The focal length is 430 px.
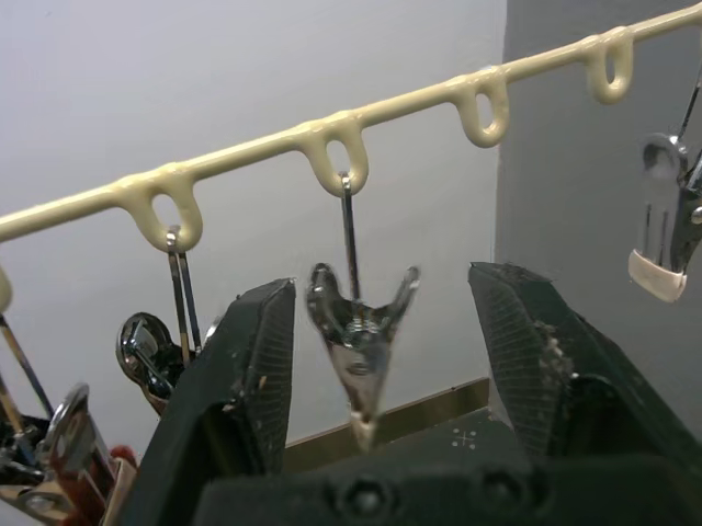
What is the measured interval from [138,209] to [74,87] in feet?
2.214

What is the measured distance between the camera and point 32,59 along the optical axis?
0.597m

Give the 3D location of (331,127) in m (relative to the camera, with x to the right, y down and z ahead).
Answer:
(-0.006, -0.034, 0.113)

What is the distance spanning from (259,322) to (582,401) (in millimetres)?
55

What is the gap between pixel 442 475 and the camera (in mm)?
57

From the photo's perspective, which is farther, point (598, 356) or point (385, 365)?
point (385, 365)

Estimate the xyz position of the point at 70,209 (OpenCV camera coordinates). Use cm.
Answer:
(-6.9, -1.2, 10.3)

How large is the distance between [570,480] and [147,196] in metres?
0.105

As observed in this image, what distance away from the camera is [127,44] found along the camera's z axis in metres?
0.627

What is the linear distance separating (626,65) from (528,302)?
103 millimetres

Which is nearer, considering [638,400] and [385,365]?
[638,400]

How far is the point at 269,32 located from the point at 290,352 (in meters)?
0.705

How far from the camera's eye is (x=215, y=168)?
0.107 m

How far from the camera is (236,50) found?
67.7cm

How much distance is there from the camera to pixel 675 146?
0.471 feet

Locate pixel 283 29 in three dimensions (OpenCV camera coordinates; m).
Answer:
(-0.117, -0.366, 0.687)

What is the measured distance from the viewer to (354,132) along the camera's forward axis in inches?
4.54

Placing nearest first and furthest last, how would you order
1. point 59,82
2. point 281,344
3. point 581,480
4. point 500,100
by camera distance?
point 581,480 < point 281,344 < point 500,100 < point 59,82

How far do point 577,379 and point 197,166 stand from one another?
94mm

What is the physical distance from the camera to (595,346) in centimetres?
6.8

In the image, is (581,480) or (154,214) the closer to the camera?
(581,480)

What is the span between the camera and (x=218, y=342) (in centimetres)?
7.5

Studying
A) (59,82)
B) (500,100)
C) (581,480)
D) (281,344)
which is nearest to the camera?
(581,480)
